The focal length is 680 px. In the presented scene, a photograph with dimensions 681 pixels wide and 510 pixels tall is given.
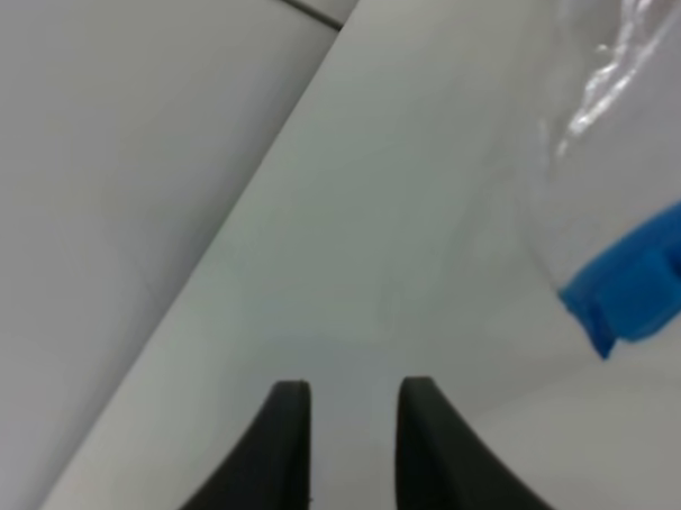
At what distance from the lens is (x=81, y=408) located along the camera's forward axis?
0.309 meters

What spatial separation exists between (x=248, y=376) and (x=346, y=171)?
0.244 feet

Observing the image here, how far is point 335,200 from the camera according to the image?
197mm

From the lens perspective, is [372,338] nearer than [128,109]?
Yes

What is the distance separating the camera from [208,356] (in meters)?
0.232

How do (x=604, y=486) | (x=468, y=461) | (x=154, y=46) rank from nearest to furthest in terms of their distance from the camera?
(x=468, y=461)
(x=604, y=486)
(x=154, y=46)

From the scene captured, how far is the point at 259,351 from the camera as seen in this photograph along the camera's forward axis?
21.6cm

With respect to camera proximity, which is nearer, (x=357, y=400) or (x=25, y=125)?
(x=357, y=400)

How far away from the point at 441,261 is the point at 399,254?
1.3cm

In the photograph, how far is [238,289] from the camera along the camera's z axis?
22.3cm

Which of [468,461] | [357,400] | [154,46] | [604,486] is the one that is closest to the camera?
[468,461]

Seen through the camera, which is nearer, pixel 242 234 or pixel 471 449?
pixel 471 449

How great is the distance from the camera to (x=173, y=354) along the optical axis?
246 millimetres

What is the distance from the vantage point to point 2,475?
315 mm

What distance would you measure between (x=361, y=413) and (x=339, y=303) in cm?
3.1

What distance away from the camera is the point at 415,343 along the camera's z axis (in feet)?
0.584

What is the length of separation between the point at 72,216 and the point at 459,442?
0.239m

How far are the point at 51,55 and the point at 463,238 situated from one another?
189 mm

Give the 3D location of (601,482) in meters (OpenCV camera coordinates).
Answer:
(0.056, 0.049, 0.147)

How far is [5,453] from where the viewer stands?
312 millimetres

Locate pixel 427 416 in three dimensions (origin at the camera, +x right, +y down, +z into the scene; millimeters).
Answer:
(14, 25, 107)

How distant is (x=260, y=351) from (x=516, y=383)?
87 mm

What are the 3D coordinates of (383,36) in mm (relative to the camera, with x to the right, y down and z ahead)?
(12, -61, 191)
